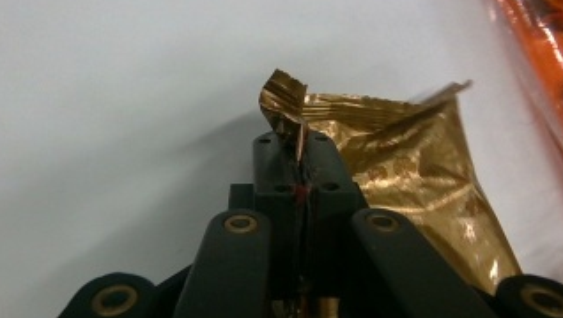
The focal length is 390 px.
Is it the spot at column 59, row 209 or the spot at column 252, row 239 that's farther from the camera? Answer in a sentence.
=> Seen from the camera, of the spot at column 59, row 209 and the spot at column 252, row 239 the further one is the spot at column 59, row 209.
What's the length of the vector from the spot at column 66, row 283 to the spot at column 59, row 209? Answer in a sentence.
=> Measured in 3D, the distance from the spot at column 66, row 283 to the spot at column 59, row 209 is 23 mm.
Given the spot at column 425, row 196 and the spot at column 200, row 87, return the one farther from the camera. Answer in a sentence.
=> Out of the spot at column 425, row 196 and the spot at column 200, row 87, the one further from the camera is the spot at column 200, row 87.
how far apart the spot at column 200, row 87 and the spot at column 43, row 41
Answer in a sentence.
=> In the real scene, the spot at column 200, row 87 and the spot at column 43, row 41 are separated by 61 mm, point to point.
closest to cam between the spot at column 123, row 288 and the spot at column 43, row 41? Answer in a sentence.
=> For the spot at column 123, row 288 versus the spot at column 43, row 41, closer to the camera is the spot at column 123, row 288.
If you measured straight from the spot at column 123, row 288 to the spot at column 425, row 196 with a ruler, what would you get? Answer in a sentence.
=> Between the spot at column 123, row 288 and the spot at column 425, row 196, the distance is 72 mm.
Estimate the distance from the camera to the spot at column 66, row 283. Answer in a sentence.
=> The distance between the lens and the spot at column 66, row 283 is 108 mm.
